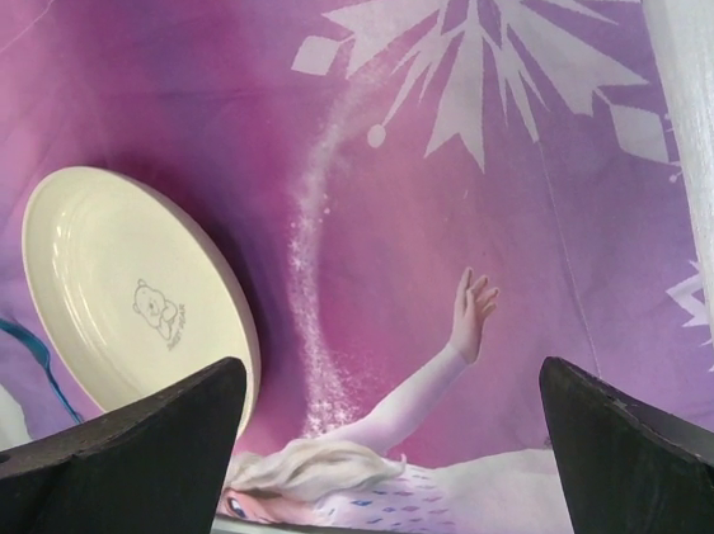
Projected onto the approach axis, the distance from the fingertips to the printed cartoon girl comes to 3.6 centimetres.
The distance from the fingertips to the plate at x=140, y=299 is 25.3 centimetres.
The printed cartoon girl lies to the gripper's left.
